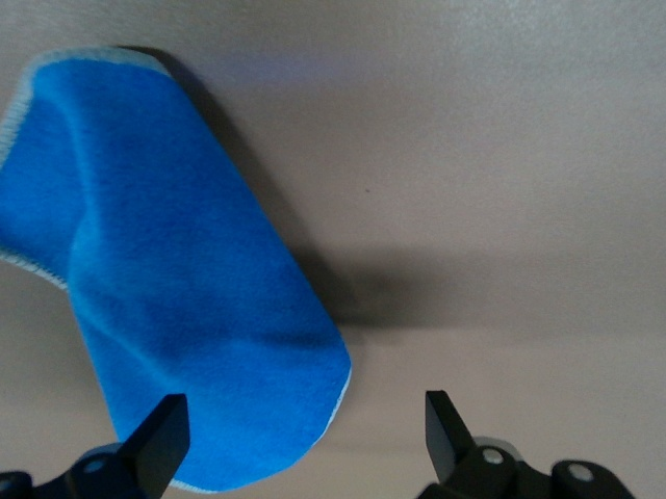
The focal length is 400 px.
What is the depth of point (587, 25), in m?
0.119
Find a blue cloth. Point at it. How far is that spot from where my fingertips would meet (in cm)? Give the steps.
Where the fingertips would meet: pixel (309, 397), depth ≈ 16.4 cm
Blue cloth: pixel (128, 207), depth ≈ 14.3 cm
Ahead = object depth - fingertip depth = 14.3 - 16.4 = -2.1 cm
Right of the fingertips ≈ -6.3 cm
Down from the fingertips ≈ -7.5 cm
Distance = √(ahead² + right² + down²) = √((-2.1)² + (-6.3)² + (-7.5)²) = 10.0 cm
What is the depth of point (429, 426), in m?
0.143
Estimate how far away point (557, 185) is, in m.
0.146
